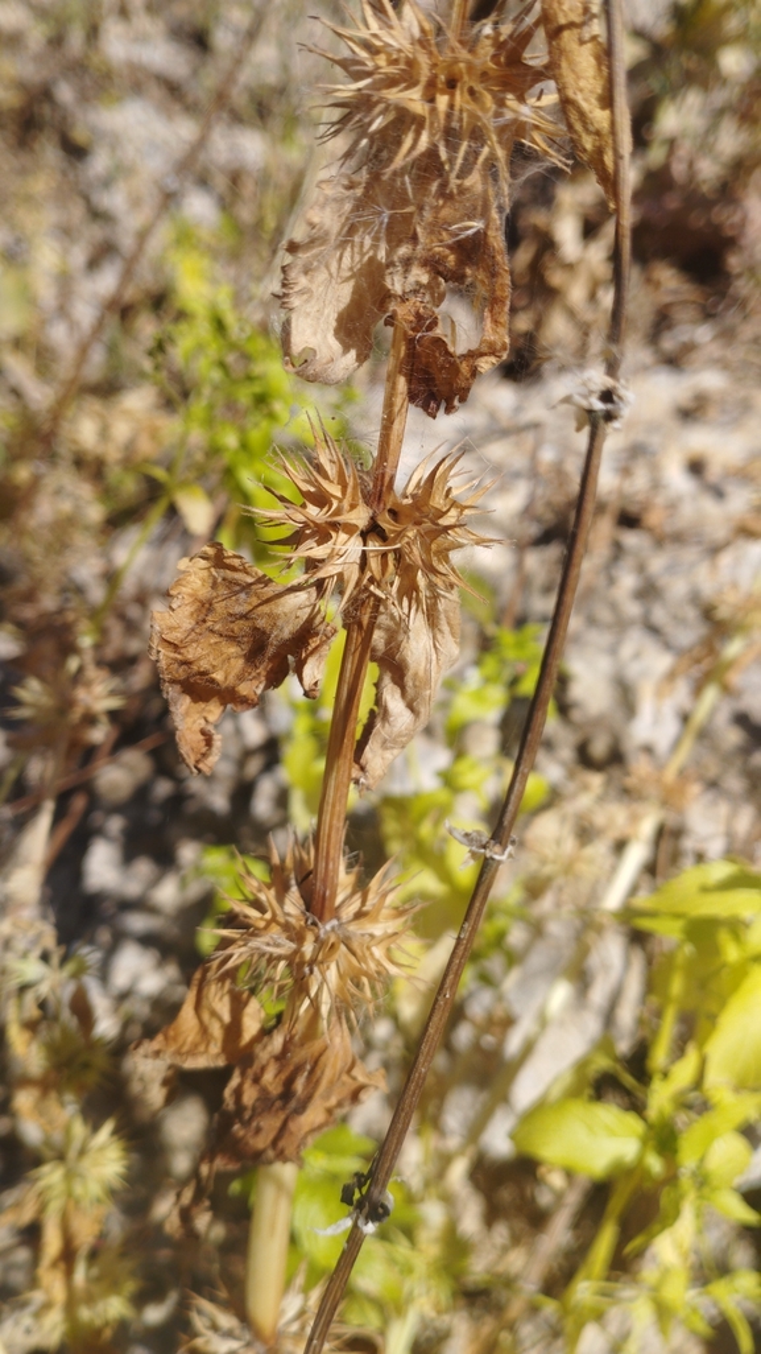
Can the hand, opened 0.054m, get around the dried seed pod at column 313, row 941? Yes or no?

Yes

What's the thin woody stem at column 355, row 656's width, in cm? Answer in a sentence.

To fit around the thin woody stem at column 355, row 656, the fingers should spread 0.4cm.

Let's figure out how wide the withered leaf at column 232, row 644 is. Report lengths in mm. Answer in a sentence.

The breadth of the withered leaf at column 232, row 644 is about 27mm.

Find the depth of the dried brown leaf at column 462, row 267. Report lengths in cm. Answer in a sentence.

The dried brown leaf at column 462, row 267 appears at a camera distance of 14.8cm.

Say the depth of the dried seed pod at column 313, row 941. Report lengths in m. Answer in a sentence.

From where the picture was taken, the dried seed pod at column 313, row 941 is about 0.169m away.

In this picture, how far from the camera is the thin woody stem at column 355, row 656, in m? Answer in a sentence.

From where the picture was taken, the thin woody stem at column 355, row 656 is about 0.158m away.

